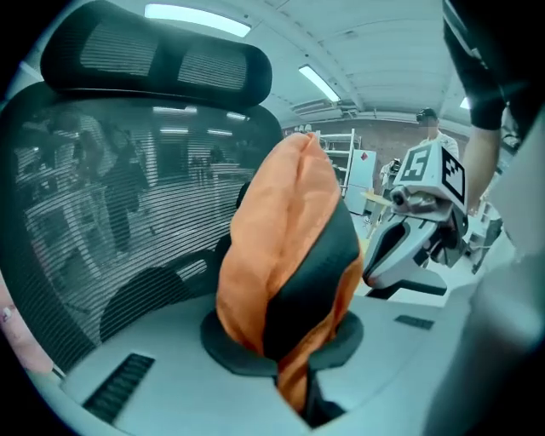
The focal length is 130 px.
For this image, determine the depth of pixel (x=338, y=154). Use cm. No need to be exact. 306 cm
Am I right that pixel (x=390, y=245) is closer to the camera than pixel (x=314, y=123), or not? (yes/no) Yes
For pixel (x=330, y=129) and pixel (x=370, y=277), which is farther from the camera? Pixel (x=330, y=129)
